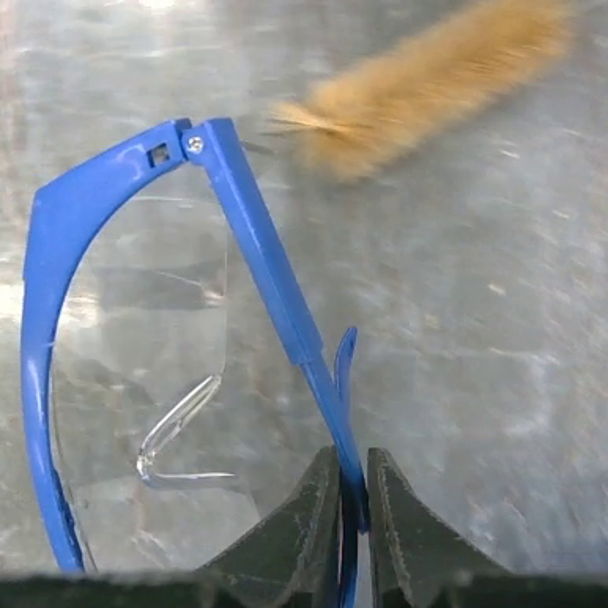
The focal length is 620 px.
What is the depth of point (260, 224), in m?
0.104
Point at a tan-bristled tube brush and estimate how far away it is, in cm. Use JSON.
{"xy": [370, 114], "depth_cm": 16.2}
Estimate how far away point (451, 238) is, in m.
0.205
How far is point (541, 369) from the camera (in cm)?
23.1
